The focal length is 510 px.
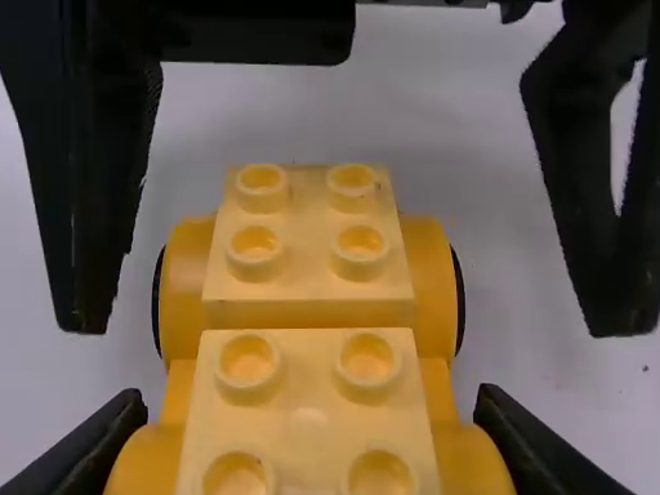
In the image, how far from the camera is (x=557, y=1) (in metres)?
0.278

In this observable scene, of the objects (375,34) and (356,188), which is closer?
(356,188)

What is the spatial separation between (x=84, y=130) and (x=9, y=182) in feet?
0.330

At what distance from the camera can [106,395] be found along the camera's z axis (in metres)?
0.112

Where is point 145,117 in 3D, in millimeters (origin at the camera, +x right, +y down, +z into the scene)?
(-44, -31, 117)

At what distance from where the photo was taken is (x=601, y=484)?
0.063 metres

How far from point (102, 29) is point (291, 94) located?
0.372 ft

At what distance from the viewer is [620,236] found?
94 millimetres

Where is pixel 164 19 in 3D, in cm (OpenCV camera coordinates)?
(-4.1, -5.6, 12.1)

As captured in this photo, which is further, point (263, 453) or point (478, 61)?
point (478, 61)

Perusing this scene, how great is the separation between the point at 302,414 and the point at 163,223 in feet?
0.320

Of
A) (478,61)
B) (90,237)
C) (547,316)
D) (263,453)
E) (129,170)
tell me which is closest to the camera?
(263,453)

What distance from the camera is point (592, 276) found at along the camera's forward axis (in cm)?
10.2

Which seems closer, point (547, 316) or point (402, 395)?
point (402, 395)

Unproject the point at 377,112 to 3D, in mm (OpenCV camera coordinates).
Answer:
(18, -52, 195)

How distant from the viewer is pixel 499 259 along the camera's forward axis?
0.145m

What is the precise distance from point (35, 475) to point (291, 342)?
0.123 feet

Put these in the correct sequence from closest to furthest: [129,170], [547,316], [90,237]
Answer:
[90,237]
[129,170]
[547,316]

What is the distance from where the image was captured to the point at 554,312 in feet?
0.437

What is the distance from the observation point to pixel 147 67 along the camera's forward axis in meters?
0.119

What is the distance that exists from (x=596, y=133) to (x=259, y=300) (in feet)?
0.293

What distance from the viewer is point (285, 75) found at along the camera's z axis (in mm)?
212

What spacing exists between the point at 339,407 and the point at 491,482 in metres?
0.021
